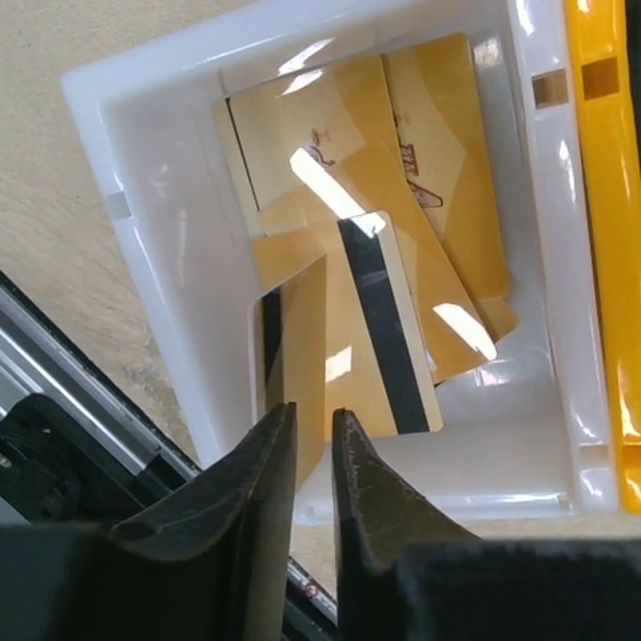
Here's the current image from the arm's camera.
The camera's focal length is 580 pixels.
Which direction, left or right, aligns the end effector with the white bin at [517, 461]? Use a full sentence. The side of the gripper that the white bin at [517, 461] is on is the right.
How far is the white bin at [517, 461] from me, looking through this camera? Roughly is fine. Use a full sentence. The photo places the white bin at [517, 461] at a depth of 8 in.
